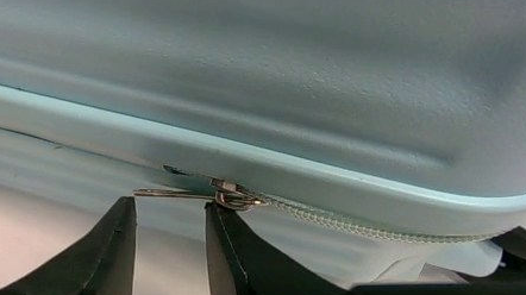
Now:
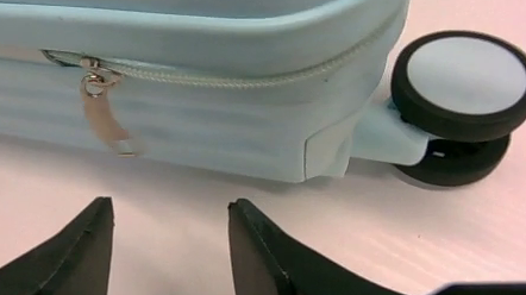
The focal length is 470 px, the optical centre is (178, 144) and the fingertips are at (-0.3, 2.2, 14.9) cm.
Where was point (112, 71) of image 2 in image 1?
[249, 196]
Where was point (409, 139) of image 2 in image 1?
[488, 256]
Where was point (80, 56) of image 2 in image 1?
[216, 180]
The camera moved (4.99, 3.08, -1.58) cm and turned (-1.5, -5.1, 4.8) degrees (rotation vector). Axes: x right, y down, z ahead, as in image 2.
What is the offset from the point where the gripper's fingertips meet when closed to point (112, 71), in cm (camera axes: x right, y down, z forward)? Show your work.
Same point in image 1: (249, 196)
Lens distortion: small
Corrected for the turn = (249, 196) rotated by (1.5, 5.1, -4.8) degrees = (296, 176)
Disparity in x = 296 − 112 = 184 px
Pixels from centre = 296 − 178 = 118 px
Depth = (focal length × move right − pixels from centre × move ahead) / disparity = (470 × 4.99 − 118 × (-1.58)) / 184 = (2345.3 − (-186.44)) / 184 = 2531.74 / 184 = 13.8 cm
Right of the camera = (x − centre x) × depth / focal length = (112 − 178) × 13.8 / 470 = -1.9 cm
Down from the camera = (y − centre y) × depth / focal length = (71 − 144) × 13.8 / 470 = -2.1 cm
From the fingertips = (right, down, depth) − fingertips = (-1.9, -2.1, 13.8) − (-0.3, 2.2, 14.9) = (-1.6, -4.3, -1.1) cm
Would closing now pinch that exact spot? no
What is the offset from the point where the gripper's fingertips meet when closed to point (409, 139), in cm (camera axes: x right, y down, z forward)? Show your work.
Same point in image 1: (488, 256)
Lens distortion: small
Corrected for the turn = (488, 256) rotated by (1.5, 5.1, -4.8) degrees = (559, 220)
Disparity in x = 559 − 409 = 150 px
Pixels from centre = 559 − 178 = 381 px
Depth = (focal length × move right − pixels from centre × move ahead) / disparity = (470 × 4.99 − 381 × (-1.58)) / 150 = (2345.3 − (-601.98)) / 150 = 2947.28 / 150 = 19.6 cm
Right of the camera = (x − centre x) × depth / focal length = (409 − 178) × 19.6 / 470 = 9.6 cm
Down from the camera = (y − centre y) × depth / focal length = (139 − 144) × 19.6 / 470 = -0.2 cm
From the fingertips = (right, down, depth) − fingertips = (9.6, -0.2, 19.6) − (-0.3, 2.2, 14.9) = (9.9, -2.4, 4.7) cm
Would closing now pinch that exact spot? no
